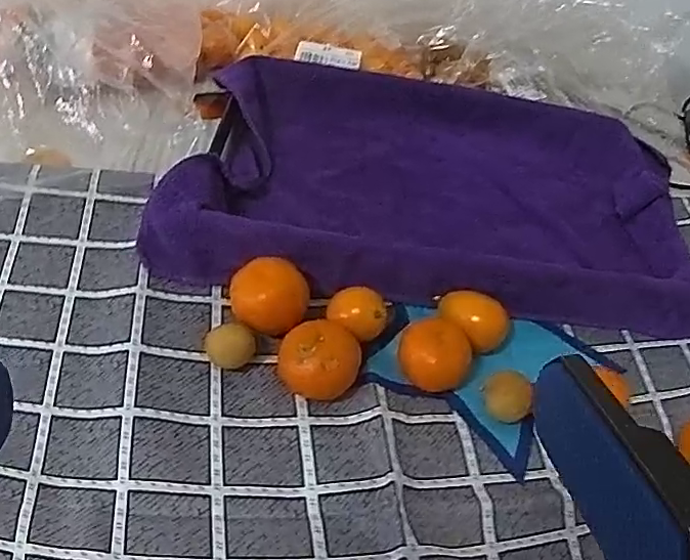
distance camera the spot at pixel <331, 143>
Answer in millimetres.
The depth of the spot at pixel <331, 143> is 465 mm.
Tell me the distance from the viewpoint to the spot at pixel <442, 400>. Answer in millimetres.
In camera coordinates, the spot at pixel <442, 400> has a depth of 328 mm.
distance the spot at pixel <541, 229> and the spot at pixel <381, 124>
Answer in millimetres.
Between the spot at pixel <541, 229> and the spot at pixel <381, 124>, the distance is 155 mm.
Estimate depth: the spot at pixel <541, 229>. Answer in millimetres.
The depth of the spot at pixel <541, 229> is 428 mm.
